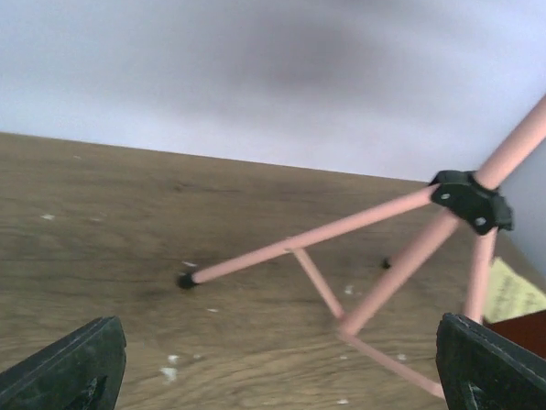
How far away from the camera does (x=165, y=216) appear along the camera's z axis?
1.687 ft

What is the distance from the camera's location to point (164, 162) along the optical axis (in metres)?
0.597

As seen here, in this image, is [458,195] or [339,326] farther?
[339,326]

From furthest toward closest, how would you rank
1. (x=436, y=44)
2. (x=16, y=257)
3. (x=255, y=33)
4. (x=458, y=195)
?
(x=436, y=44) → (x=255, y=33) → (x=16, y=257) → (x=458, y=195)

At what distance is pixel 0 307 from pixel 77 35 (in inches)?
13.40

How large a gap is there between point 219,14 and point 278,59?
0.365ft

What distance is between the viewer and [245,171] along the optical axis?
65.5cm

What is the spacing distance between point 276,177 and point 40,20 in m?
0.411

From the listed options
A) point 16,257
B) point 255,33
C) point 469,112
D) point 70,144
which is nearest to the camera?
point 16,257

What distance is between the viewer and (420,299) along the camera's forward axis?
0.565 m

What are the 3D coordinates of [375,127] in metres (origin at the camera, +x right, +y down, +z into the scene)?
(0.201, -0.153, 0.703)

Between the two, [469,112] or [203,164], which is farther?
[469,112]

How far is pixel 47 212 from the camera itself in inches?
17.82

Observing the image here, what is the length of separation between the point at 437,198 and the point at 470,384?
0.228 m

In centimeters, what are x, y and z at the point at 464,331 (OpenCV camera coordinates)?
(4.4, 2.9, 8.0)

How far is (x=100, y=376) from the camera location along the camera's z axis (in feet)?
0.269

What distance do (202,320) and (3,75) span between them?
0.417 meters

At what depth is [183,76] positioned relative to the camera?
0.539 meters

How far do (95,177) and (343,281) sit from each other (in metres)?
0.396

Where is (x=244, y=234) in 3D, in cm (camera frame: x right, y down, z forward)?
(-4.3, 4.4, 54.0)

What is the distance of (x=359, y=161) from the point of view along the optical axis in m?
0.761

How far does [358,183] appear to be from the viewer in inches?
29.70

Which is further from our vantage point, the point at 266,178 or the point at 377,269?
the point at 266,178
